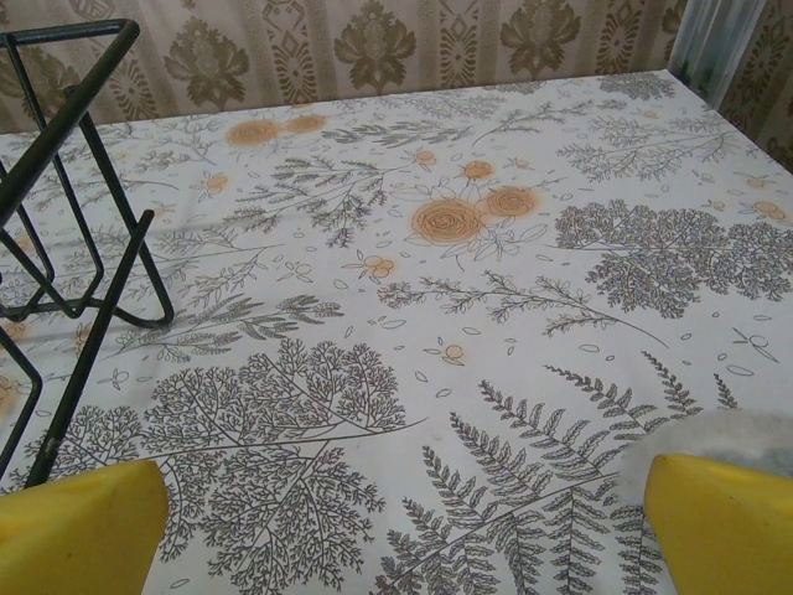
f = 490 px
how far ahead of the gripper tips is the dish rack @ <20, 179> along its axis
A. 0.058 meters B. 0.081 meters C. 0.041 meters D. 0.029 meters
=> C
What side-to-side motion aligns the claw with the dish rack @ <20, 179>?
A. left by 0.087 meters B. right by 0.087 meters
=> A
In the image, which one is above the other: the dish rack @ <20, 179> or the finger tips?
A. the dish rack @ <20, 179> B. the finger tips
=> A
